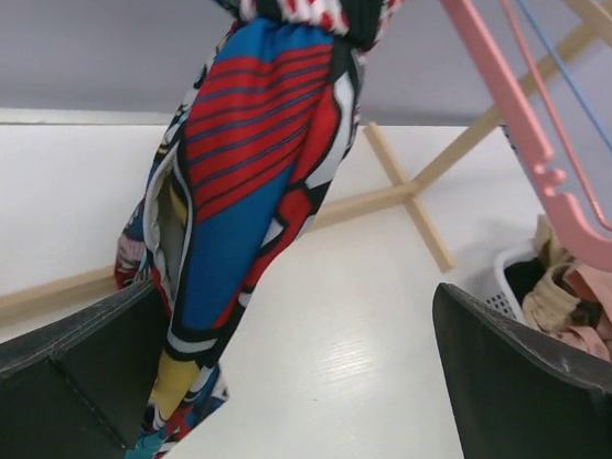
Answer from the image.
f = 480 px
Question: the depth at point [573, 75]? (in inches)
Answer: From the viewpoint of this photo, point [573, 75] is 35.8 inches away.

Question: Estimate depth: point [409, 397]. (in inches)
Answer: Point [409, 397] appears at a camera distance of 24.3 inches.

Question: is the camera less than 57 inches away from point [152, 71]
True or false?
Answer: True.

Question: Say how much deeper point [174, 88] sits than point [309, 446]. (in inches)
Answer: From the camera, point [174, 88] is more distant than point [309, 446] by 3.8 inches.

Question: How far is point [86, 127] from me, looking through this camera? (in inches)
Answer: Judging by eye, point [86, 127] is 23.8 inches from the camera.

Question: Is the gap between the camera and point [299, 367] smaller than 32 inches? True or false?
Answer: True.

